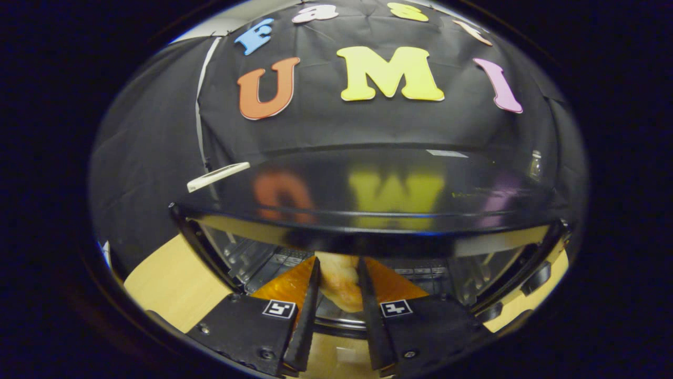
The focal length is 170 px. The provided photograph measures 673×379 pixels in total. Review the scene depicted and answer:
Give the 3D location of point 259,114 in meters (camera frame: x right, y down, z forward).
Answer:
(-0.326, -0.374, 0.584)

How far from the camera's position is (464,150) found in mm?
448

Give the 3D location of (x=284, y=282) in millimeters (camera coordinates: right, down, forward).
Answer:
(-39, 76, 106)

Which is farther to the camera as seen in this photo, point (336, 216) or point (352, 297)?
point (352, 297)

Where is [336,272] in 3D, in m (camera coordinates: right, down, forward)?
(-0.001, 0.071, 0.121)

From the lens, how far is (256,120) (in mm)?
596

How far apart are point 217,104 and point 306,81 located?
52.9 centimetres

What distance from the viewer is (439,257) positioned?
6.4 cm

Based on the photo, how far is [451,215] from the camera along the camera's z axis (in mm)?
67

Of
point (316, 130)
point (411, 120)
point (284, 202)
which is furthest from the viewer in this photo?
point (316, 130)

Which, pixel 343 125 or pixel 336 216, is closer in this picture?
pixel 336 216

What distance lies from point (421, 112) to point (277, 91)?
1.816 ft

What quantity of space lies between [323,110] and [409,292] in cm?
60.8

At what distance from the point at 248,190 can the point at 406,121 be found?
0.536 m

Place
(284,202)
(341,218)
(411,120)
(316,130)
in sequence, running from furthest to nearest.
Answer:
(316,130) > (411,120) > (284,202) > (341,218)

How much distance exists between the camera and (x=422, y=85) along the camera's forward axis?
41.9 centimetres

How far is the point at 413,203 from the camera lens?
8.4 centimetres

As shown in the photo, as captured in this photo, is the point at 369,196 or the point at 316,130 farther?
the point at 316,130

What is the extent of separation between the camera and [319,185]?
0.408 ft

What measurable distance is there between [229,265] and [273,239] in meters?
0.110

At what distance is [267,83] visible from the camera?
53.5cm

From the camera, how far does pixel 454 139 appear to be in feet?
1.466

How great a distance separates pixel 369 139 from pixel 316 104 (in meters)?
0.239
